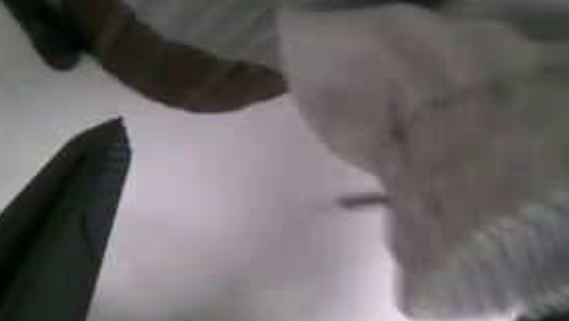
1. Okay, point column 209, row 19 versus point column 129, row 223: which one's closer to the camera? Use a full sentence.
The nearer to the camera, of point column 209, row 19 and point column 129, row 223, is point column 209, row 19.
2. Can you tell how far point column 318, row 270 is from the camera, in millimeters? Use a full sentence.
The camera sees point column 318, row 270 at a depth of 880 mm.
3. Range to point column 332, row 260, in millimeters? Use a full sentence.
Relative to the camera, point column 332, row 260 sits at a depth of 895 mm.
